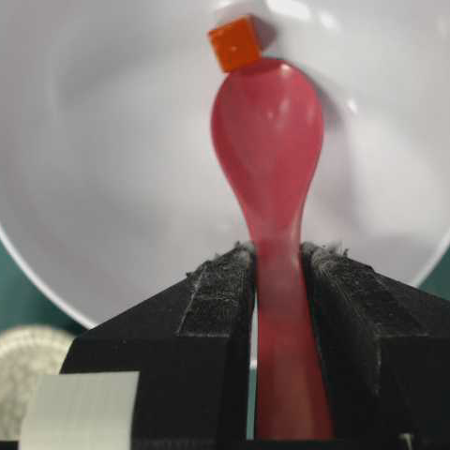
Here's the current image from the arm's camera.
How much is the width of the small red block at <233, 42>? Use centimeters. Roughly 1.5 cm.
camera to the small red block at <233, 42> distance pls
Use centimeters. Roughly 19.8 cm.
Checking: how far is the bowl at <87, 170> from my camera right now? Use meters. Depth: 0.215 m.
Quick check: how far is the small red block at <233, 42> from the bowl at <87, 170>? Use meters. Approximately 0.068 m.
